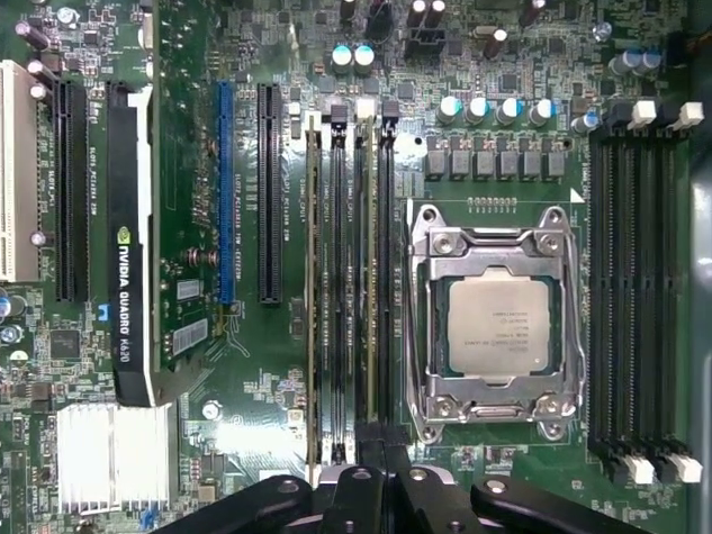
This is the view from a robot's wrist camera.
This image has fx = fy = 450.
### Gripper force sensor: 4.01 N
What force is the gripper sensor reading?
4.01 N

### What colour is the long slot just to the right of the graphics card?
The slot is blue.

### Depth reading at point (449, 150)?
0.193 metres

### Depth to point (699, 255), please.
0.198 metres

### Checking: how far is the processor socket @ (496, 324) from my camera right now?
0.188 metres

### Tell me the distance from the viewpoint to the motherboard @ (254, 370).
0.189 metres

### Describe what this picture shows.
A gripper is positioned over a computer motherboard fitted with a processor, memory modules, expansion slots and a graphics card.

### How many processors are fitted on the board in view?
Just one.

